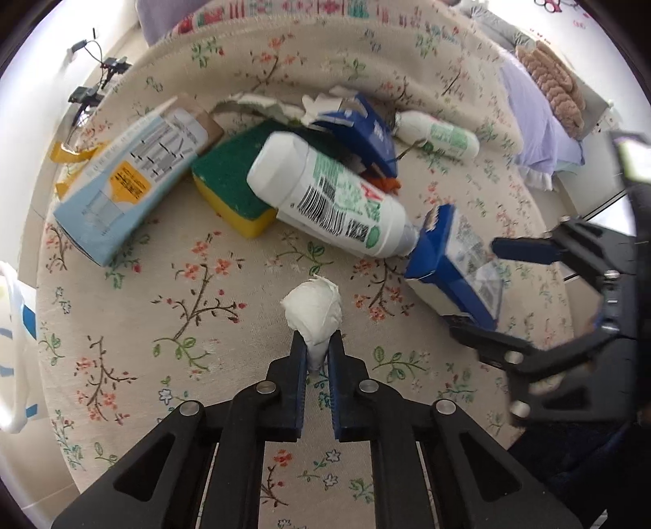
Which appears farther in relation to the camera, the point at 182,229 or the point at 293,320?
the point at 182,229

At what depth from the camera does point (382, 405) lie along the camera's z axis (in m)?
0.069

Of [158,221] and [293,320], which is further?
[158,221]

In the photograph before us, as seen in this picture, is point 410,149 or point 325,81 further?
point 410,149

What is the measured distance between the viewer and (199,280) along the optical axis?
13.8cm

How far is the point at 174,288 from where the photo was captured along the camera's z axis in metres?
0.133

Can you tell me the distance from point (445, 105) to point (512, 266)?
18.7 cm

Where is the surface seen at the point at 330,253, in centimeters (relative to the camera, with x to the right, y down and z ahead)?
(0.8, -1.4, 16.4)

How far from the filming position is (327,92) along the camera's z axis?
0.185 metres

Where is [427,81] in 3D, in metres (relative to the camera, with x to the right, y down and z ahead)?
(0.110, -0.196, 0.180)

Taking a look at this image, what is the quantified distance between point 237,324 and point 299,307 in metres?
0.043

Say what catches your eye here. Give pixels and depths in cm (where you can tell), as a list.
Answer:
- light-blue carton (130,175): 10.7 cm
- crumpled white tissue ball (313,311): 11.6 cm
- white plastic bag (12,334)

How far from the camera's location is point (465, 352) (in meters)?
0.165

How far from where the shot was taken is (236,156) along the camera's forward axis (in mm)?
135

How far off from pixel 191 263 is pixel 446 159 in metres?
0.273

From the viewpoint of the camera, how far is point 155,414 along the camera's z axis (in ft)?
0.346

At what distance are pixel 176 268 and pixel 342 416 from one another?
0.413ft

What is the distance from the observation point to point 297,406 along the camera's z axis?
2.90 inches
